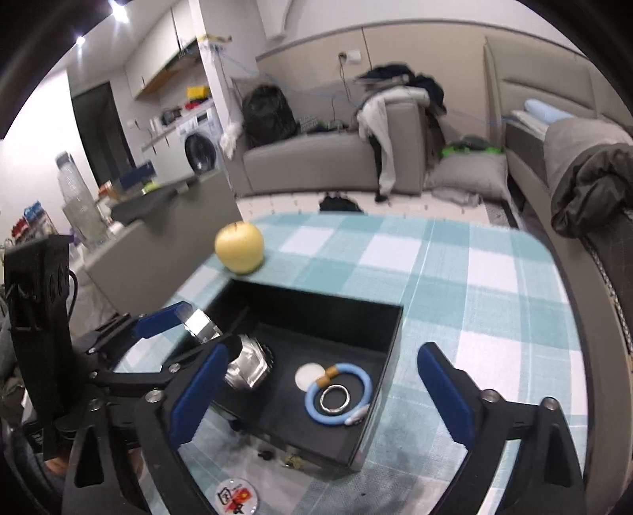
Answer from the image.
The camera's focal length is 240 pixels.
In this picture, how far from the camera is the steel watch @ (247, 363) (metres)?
0.160 m
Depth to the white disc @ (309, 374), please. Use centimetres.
21.6 cm
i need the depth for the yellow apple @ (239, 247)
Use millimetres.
328 mm
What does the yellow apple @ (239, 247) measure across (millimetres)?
74 mm
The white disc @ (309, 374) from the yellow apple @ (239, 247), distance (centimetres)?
20.3 cm
